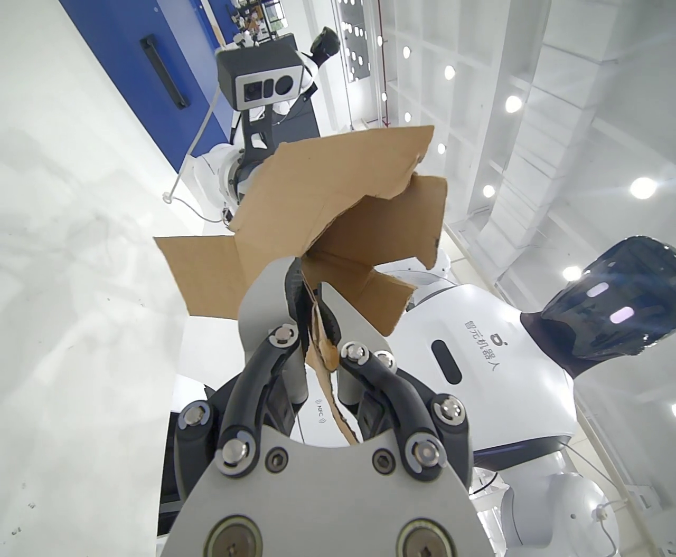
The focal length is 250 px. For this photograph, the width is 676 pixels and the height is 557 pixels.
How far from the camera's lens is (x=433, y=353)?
0.396 m

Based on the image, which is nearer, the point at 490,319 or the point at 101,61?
the point at 490,319

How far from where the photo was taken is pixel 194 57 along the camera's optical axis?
1.876 ft

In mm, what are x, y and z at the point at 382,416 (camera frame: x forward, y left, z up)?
(74, -16, -39)

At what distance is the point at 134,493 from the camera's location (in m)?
0.266

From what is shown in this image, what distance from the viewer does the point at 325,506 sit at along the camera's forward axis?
0.050m

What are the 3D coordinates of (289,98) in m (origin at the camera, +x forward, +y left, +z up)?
(0.227, 0.036, 0.172)

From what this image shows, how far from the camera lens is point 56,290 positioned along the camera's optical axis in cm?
25.7

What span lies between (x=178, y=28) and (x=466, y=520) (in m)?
0.851

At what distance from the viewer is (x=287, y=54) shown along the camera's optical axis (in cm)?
20.0

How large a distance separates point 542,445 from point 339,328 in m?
0.419

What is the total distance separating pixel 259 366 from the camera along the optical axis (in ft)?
0.254

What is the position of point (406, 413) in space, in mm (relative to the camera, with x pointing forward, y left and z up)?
(66, -21, -34)

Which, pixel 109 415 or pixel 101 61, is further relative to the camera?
pixel 101 61

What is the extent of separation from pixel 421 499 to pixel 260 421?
0.042 m

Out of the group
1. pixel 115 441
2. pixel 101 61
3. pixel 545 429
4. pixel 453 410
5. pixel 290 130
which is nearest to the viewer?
pixel 453 410

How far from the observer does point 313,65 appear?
6.181 ft

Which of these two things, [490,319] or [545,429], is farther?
[490,319]

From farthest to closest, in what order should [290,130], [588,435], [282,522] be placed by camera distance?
[290,130], [588,435], [282,522]

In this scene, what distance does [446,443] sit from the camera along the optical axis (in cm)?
6.4

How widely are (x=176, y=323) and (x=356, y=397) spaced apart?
0.447 meters

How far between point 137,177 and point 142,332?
0.288 meters

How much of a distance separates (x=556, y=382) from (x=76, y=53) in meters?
0.907
